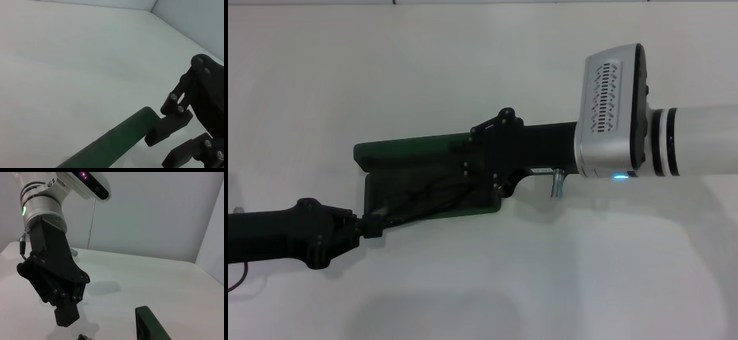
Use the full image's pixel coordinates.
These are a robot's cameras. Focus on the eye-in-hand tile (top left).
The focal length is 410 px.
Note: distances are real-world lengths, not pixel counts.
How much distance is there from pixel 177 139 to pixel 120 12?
1.358 ft

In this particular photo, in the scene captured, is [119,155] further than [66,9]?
No

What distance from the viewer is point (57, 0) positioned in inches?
26.62

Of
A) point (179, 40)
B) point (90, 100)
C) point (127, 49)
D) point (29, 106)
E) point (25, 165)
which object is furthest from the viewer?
point (179, 40)

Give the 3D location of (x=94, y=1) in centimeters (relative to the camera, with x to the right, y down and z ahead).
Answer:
(-3.1, -14.9, 76.0)

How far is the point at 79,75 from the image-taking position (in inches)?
19.53

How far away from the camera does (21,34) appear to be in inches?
20.39

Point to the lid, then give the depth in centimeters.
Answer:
[97,153], 21.8 centimeters

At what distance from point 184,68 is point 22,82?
0.372 meters

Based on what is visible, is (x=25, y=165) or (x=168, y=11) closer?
(x=25, y=165)

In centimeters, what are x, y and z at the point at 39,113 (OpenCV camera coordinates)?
(-6.6, 2.7, 38.8)

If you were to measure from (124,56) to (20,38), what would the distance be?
0.176 metres

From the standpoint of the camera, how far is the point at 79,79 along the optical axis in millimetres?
487

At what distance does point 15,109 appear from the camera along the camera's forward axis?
14.85 inches

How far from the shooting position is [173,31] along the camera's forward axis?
0.908 metres

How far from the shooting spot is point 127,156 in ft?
1.289

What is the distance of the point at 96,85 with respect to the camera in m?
0.494

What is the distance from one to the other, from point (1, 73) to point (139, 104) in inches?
6.61
